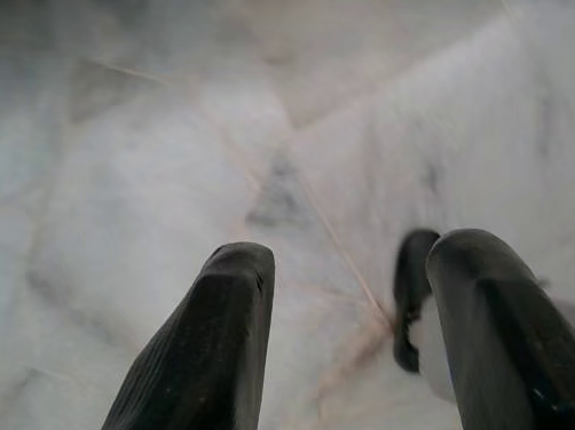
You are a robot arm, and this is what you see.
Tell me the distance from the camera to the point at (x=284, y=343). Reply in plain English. Roughly 62.4 centimetres from the viewpoint.
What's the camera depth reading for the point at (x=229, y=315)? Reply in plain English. About 6.8 centimetres.
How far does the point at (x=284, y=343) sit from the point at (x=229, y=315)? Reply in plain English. About 57.9 centimetres apart.
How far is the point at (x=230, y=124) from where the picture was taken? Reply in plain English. I'd say 65.5 centimetres.
